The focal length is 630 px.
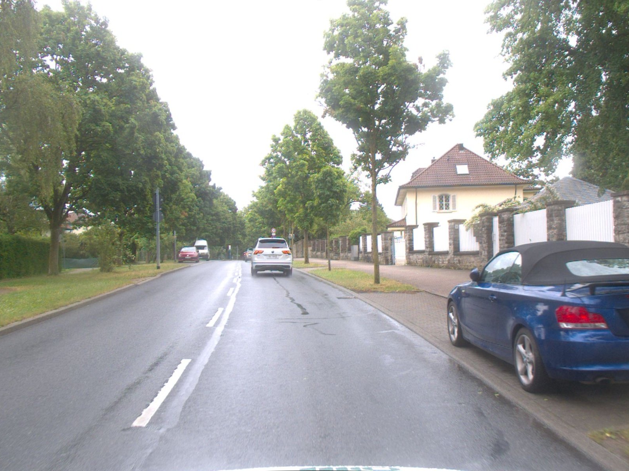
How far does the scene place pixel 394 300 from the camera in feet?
51.1

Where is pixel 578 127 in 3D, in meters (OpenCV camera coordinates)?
(10.93, -4.27, 26.23)

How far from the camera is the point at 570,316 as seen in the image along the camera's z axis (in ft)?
18.8

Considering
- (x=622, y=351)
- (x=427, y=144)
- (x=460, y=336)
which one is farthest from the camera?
(x=427, y=144)

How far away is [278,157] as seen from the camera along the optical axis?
1554 inches

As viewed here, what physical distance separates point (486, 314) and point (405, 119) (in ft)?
41.4

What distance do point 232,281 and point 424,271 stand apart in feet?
25.4

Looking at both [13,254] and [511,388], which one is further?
[13,254]

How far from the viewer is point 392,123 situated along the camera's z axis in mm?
19551

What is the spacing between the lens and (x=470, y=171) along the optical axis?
6028 centimetres

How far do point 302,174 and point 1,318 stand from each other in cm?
2813

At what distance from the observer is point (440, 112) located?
64.1 ft

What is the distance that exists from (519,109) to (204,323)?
1550 cm

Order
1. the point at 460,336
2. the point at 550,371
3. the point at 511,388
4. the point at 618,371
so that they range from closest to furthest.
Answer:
the point at 618,371
the point at 550,371
the point at 511,388
the point at 460,336

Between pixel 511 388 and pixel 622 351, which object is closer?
pixel 622 351

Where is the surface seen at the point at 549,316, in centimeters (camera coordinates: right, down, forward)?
(222, 73, 599)

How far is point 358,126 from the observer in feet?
63.7

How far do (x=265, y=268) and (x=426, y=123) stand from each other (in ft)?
34.5

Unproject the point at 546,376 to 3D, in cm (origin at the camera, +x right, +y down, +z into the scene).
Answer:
(217, 126, 595)

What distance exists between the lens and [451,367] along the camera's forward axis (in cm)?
759

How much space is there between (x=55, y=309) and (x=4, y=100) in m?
8.06

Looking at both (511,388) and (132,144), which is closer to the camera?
(511,388)

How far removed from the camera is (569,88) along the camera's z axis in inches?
994
